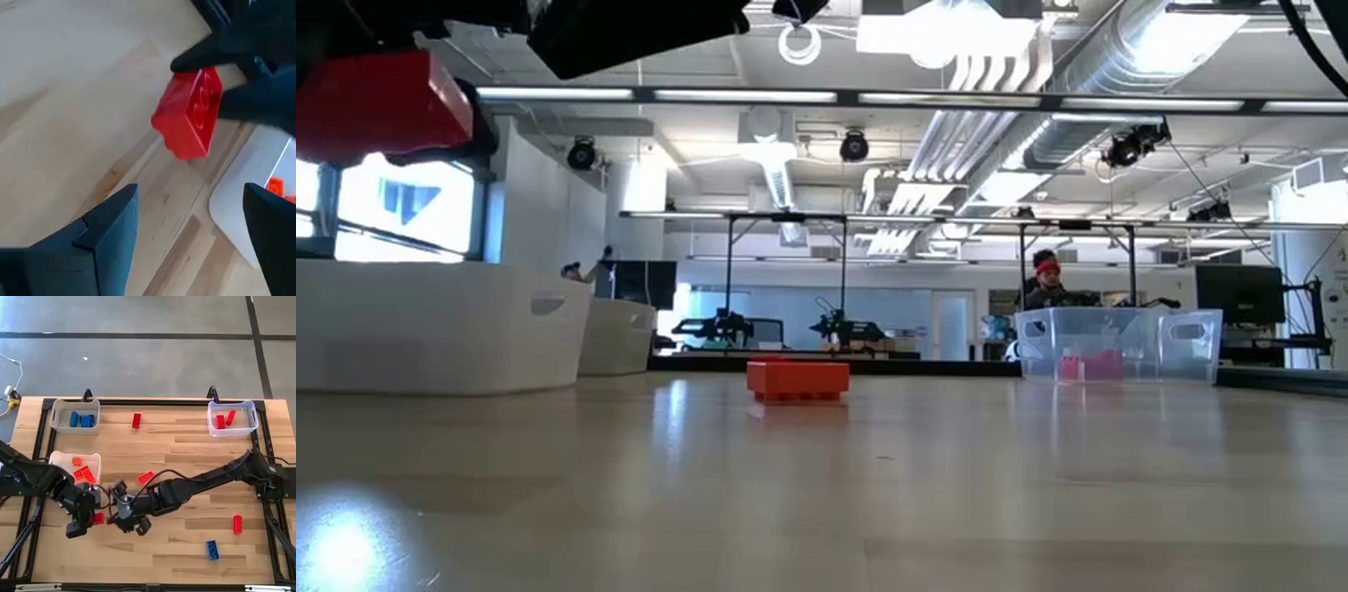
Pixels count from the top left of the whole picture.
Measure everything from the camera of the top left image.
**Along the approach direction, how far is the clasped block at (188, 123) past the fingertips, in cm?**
5.1 centimeters

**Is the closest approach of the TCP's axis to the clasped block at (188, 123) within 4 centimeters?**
Yes

